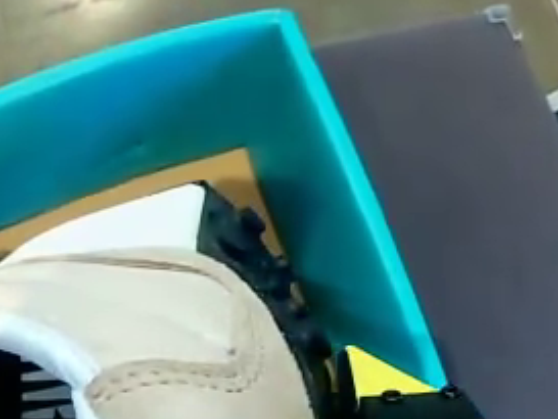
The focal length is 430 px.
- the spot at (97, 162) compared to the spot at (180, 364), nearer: The spot at (180, 364)
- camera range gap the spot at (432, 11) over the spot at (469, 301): 1.010 m
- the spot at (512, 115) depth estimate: 0.367 m
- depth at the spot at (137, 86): 0.171 m
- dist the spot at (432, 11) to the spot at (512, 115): 1.189 m
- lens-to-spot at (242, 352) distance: 0.080 m
